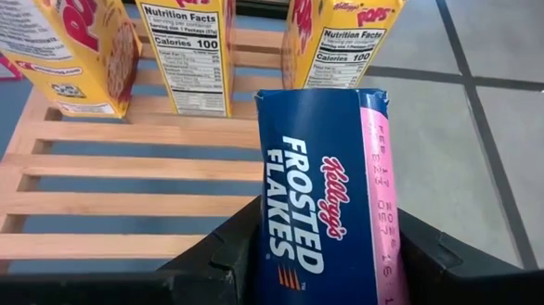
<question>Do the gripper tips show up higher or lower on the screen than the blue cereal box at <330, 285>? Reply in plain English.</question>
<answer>In the photo, the gripper tips appear higher than the blue cereal box at <330, 285>.</answer>
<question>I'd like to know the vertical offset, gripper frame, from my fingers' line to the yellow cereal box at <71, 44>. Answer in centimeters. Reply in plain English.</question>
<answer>The up/down offset of the yellow cereal box at <71, 44> from the tool axis, in the gripper's own frame, is 5.7 cm up.</answer>
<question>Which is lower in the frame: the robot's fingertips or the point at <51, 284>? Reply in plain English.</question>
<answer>The point at <51, 284> is lower in the frame.</answer>
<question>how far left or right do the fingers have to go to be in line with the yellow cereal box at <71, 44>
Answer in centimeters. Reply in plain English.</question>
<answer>Lining my fingers up with the yellow cereal box at <71, 44> takes a sideways move of 13.0 cm left.</answer>
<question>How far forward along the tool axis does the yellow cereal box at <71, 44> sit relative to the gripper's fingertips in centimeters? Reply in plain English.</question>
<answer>To be level with the yellow cereal box at <71, 44>, the gripper must still advance 7.4 cm.</answer>
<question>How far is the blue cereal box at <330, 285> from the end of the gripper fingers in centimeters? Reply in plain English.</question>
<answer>The gap between the jaw tips and the blue cereal box at <330, 285> is about 4.0 cm.</answer>
